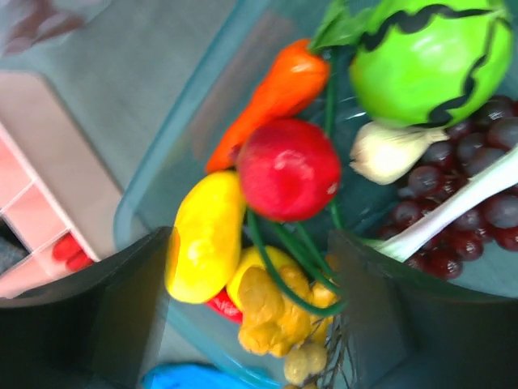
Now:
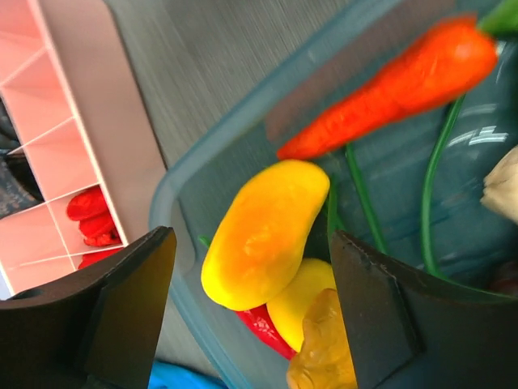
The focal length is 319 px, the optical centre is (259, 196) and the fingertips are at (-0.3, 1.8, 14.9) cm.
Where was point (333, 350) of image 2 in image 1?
[265, 310]
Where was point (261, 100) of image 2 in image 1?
[172, 131]
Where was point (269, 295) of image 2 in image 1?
[220, 282]
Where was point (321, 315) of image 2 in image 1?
[248, 287]
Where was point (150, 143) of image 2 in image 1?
[105, 179]
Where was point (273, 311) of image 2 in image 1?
[230, 293]
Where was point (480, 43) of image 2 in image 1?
[310, 60]
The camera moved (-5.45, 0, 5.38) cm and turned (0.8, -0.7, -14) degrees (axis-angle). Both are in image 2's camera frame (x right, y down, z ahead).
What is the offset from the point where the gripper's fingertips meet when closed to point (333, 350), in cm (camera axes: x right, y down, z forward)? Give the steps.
Match in image 1: (265, 310)
Lens distortion: small
With the camera's turn undone = (265, 310) rotated by (-0.8, 0.7, 14) degrees = (240, 314)
Disparity in x = 240 - 333 = -93 px
Pixels from centre = 240 - 259 = -19 px
Depth = (focal length · move right - pixels from centre · move ahead) / disparity = (319 · (-5.45) - (-19) · 5.38) / (-93) = (-1738.55 - (-102.22)) / (-93) = -1636.33 / (-93) = 17.6 cm
Right of the camera = (x - centre x) · depth / focal length = (333 - 259) · 17.6 / 319 = 4.1 cm
Down from the camera = (y - centre y) · depth / focal length = (350 - 196) · 17.6 / 319 = 8.5 cm
From the fingertips = (right, down, depth) - fingertips = (4.1, 8.5, 17.6) - (-0.3, 1.8, 14.9) = (4.4, 6.7, 2.7) cm
Is that point where the fingertips would close? no
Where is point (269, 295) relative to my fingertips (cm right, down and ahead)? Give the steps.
Match in image 1: (220, 282)
Lens distortion: small
With the camera's turn undone = (220, 282) rotated by (-0.8, 0.7, 14) degrees = (204, 275)
Disparity in x = 204 - 269 = -65 px
Pixels from centre = 204 - 259 = -55 px
Depth = (focal length · move right - pixels from centre · move ahead) / disparity = (319 · (-5.45) - (-55) · 5.38) / (-65) = (-1738.55 - (-295.9)) / (-65) = -1442.65 / (-65) = 22.2 cm
Right of the camera = (x - centre x) · depth / focal length = (269 - 259) · 22.2 / 319 = 0.7 cm
Down from the camera = (y - centre y) · depth / focal length = (295 - 196) · 22.2 / 319 = 6.9 cm
From the fingertips = (right, down, depth) - fingertips = (0.7, 6.9, 22.2) - (-0.3, 1.8, 14.9) = (1.0, 5.1, 7.3) cm
Is that point where the fingertips would close? no
